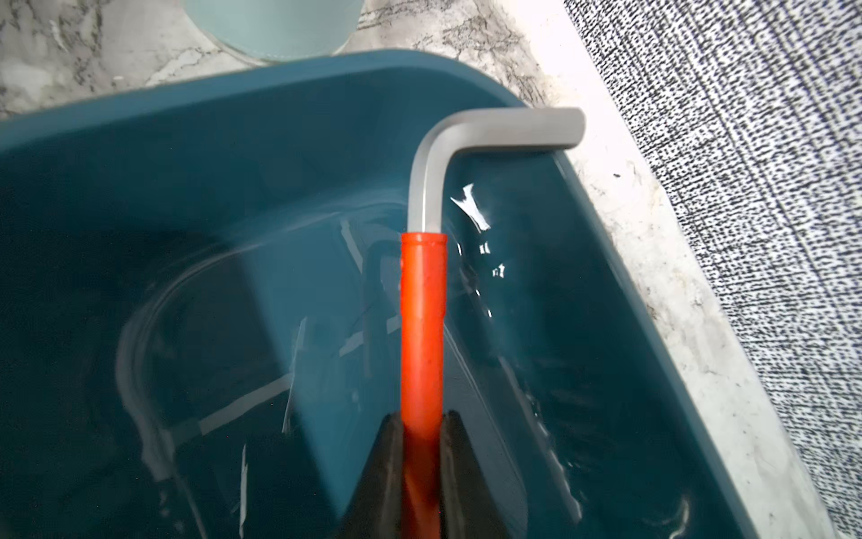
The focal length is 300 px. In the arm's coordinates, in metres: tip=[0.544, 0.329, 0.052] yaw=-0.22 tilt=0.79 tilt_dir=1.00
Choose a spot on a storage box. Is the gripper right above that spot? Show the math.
Storage box: pixel (233, 139)
Spot straight below the gripper: (398, 416)
Error right in the picture ≈ -0.060 m
Error up in the picture ≈ 0.074 m
Picture right, in the arm's axes = (cos(yaw), sin(yaw)) = (cos(-0.22), sin(-0.22)) = (0.976, -0.218)
Picture up, in the arm's axes = (-sin(yaw), cos(yaw)) = (0.218, 0.976)
Move = error right × picture right + error up × picture up = -0.060 × (0.976, -0.218) + 0.074 × (0.218, 0.976) = (-0.042, 0.085) m
New position = tip + move = (0.544, 0.329) + (-0.042, 0.085) = (0.502, 0.414) m
Length of the move = √((-0.042)² + 0.085²) = 0.095 m
Lined up (within 0.02 m)? 0.095 ≥ 0.02, so no
